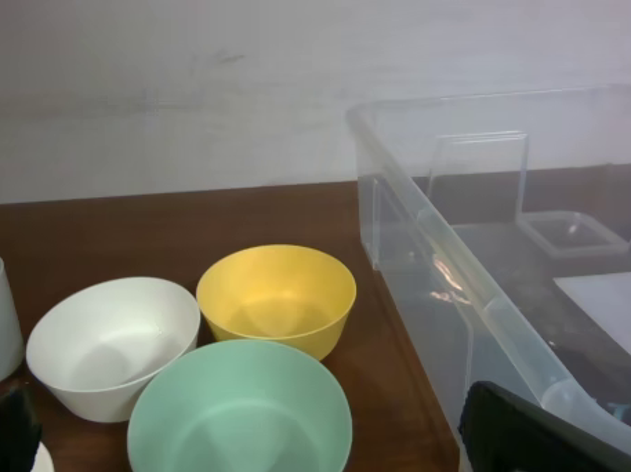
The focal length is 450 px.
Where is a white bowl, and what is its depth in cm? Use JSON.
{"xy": [119, 330], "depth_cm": 36.6}
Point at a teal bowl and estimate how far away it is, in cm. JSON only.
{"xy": [239, 434], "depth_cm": 28.0}
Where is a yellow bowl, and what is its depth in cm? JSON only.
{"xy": [278, 290], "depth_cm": 39.8}
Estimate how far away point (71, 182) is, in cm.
61.9
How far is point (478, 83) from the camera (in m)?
0.554
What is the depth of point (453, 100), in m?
0.429
